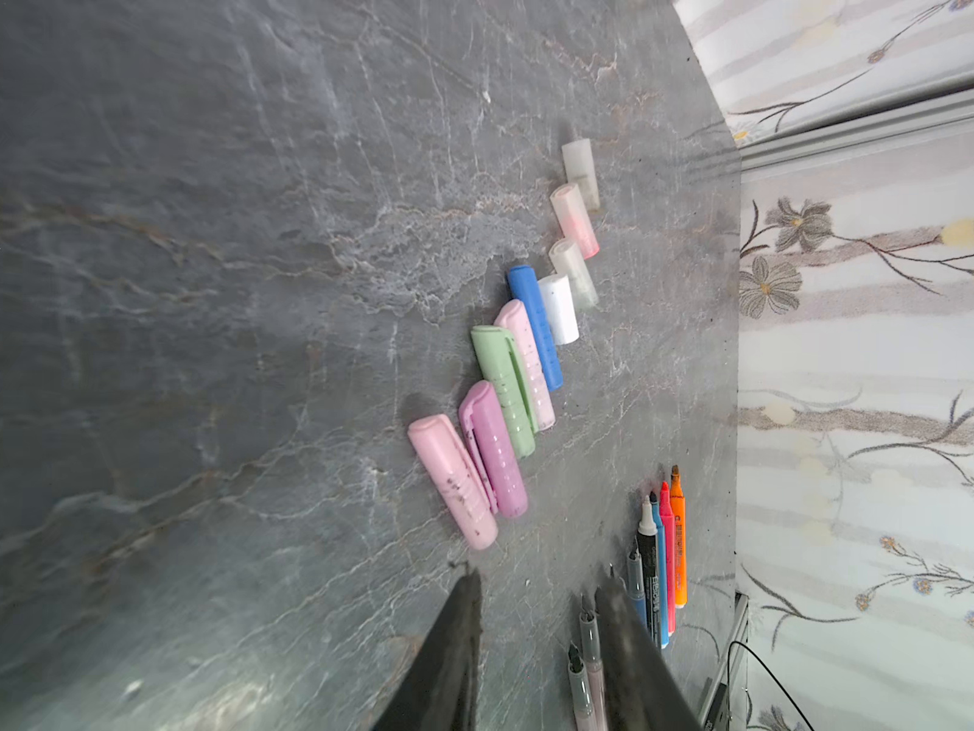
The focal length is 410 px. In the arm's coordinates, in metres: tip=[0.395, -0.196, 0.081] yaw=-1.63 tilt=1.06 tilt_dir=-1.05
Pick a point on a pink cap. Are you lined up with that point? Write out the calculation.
Pink cap: pixel (451, 488)
Spot straight below the gripper: (371, 534)
Offset right in the picture ≈ 0.025 m
Offset up in the picture ≈ 0.010 m
Picture right, in the arm's axes = (cos(yaw), sin(yaw)) = (cos(-1.63), sin(-1.63)) = (-0.059, -0.998)
Picture up, in the arm's axes = (-sin(yaw), cos(yaw)) = (0.998, -0.059)
Move = offset right × picture right + offset up × picture up = 0.025 × (-0.059, -0.998) + 0.010 × (0.998, -0.059) = (0.009, -0.026) m
Target = tip + move = (0.395, -0.196) + (0.009, -0.026) = (0.404, -0.222) m
Distance to move = √(0.009² + (-0.026)²) = 0.028 m
Lined up (within 0.02 m)? 0.028 ≥ 0.02, so no
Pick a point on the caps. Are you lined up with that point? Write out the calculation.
Caps: pixel (506, 393)
Spot straight below the gripper: (371, 534)
Offset right in the picture ≈ 0.054 m
Offset up in the picture ≈ 0.040 m
Picture right, in the arm's axes = (cos(yaw), sin(yaw)) = (cos(-1.63), sin(-1.63)) = (-0.059, -0.998)
Picture up, in the arm's axes = (-sin(yaw), cos(yaw)) = (0.998, -0.059)
Move = offset right × picture right + offset up × picture up = 0.054 × (-0.059, -0.998) + 0.040 × (0.998, -0.059) = (0.037, -0.056) m
Target = tip + move = (0.395, -0.196) + (0.037, -0.056) = (0.432, -0.252) m
Distance to move = √(0.037² + (-0.056)²) = 0.067 m
Lined up (within 0.02 m)? 0.067 ≥ 0.02, so no
